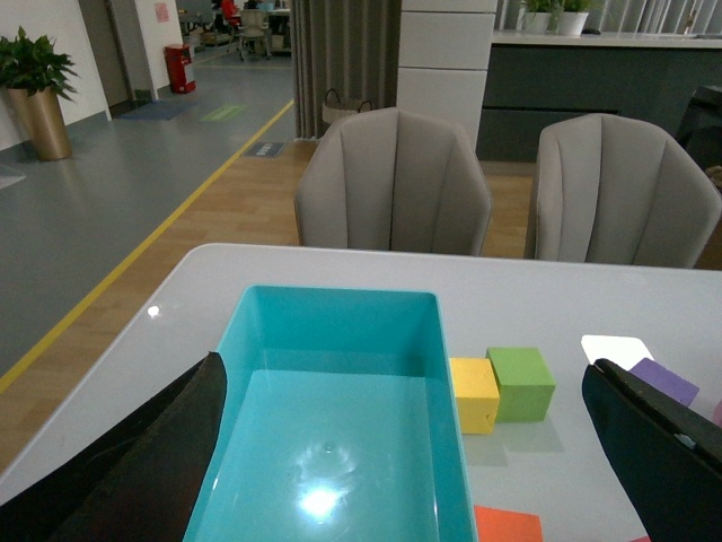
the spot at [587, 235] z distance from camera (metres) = 0.981
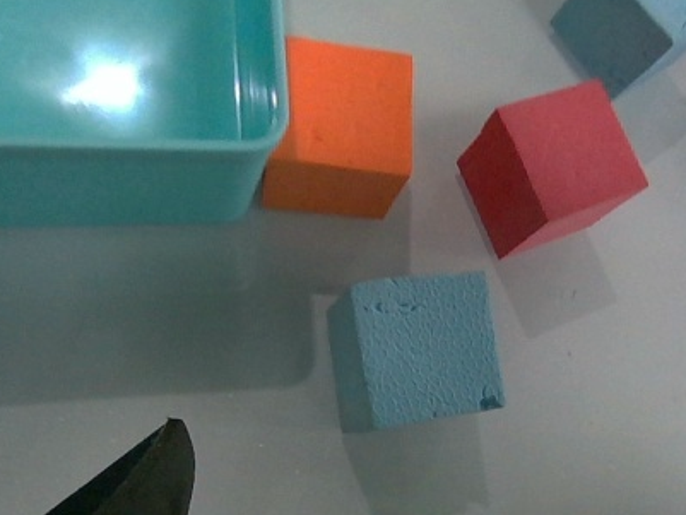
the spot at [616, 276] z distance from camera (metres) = 0.368
